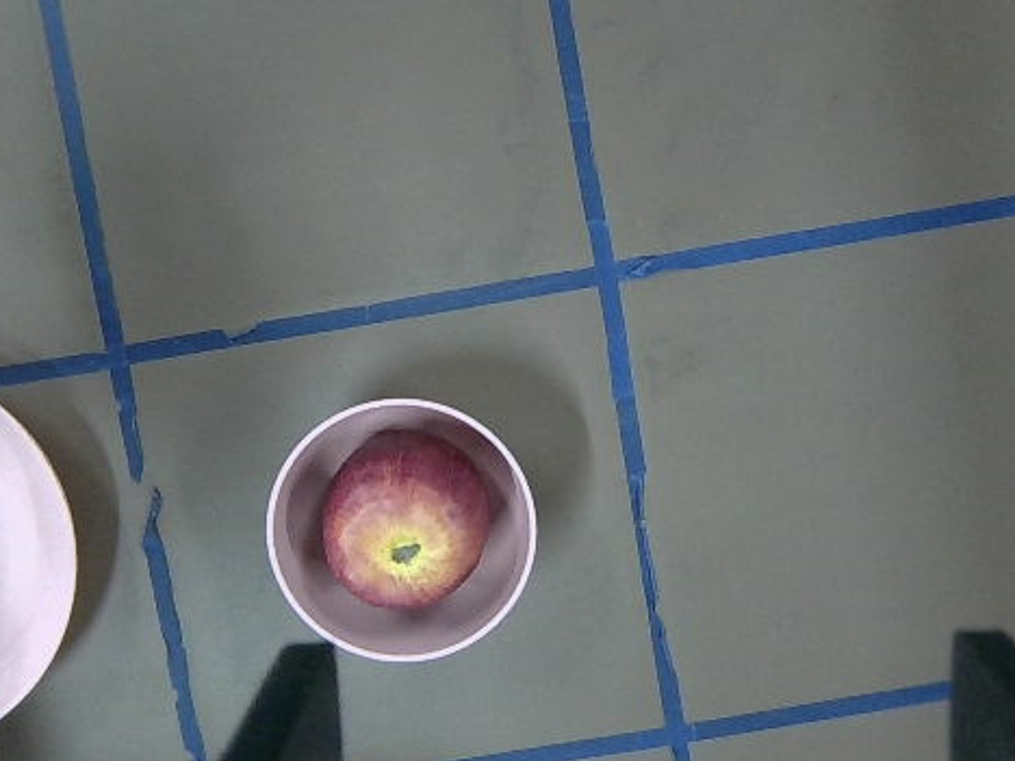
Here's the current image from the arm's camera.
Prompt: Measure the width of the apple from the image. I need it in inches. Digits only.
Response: 2.9

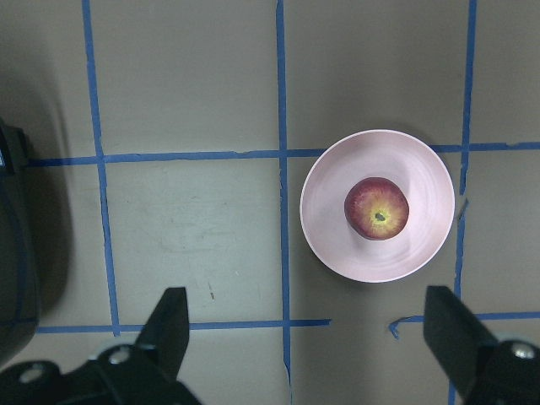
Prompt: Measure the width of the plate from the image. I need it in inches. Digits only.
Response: 7.7

